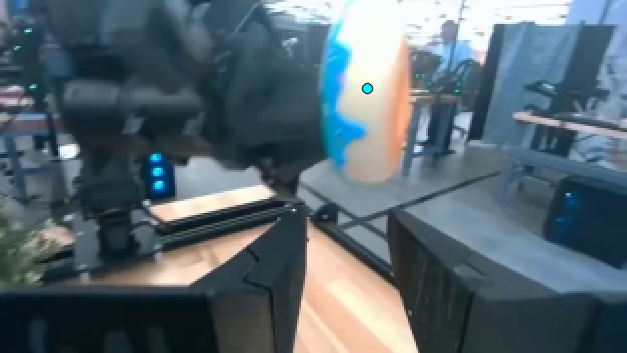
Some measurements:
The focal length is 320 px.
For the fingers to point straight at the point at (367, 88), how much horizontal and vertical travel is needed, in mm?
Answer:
right 10 millimetres / up 45 millimetres
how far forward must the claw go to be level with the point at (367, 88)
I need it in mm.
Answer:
30 millimetres
